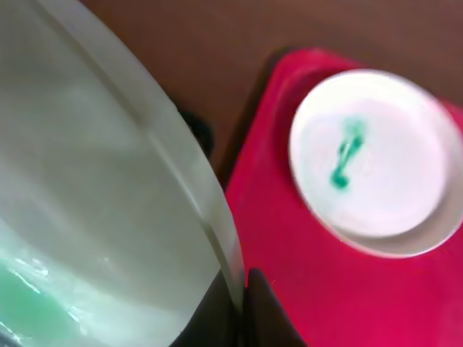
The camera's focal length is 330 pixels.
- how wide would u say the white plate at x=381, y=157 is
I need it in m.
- roughly 0.186 m
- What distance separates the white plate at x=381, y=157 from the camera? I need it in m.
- About 0.336 m.
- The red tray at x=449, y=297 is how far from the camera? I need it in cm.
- Close to 30.1 cm.
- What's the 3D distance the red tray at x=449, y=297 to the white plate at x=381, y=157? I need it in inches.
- Around 5.6 in.
